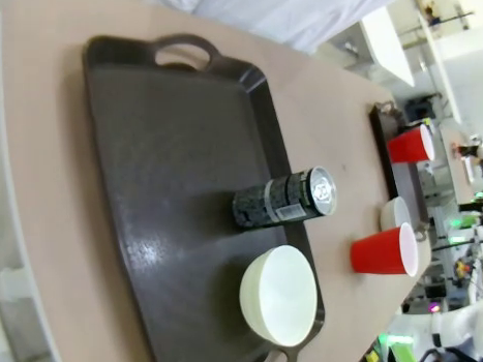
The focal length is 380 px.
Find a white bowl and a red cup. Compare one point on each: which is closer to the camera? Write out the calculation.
White bowl: at (278, 287), depth ≈ 40.4 cm
Red cup: at (389, 251), depth ≈ 63.1 cm
Comparison: 40.4 < 63.1
Closer to the camera: white bowl
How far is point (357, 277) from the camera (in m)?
0.70
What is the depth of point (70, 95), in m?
0.29
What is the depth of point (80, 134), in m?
0.30
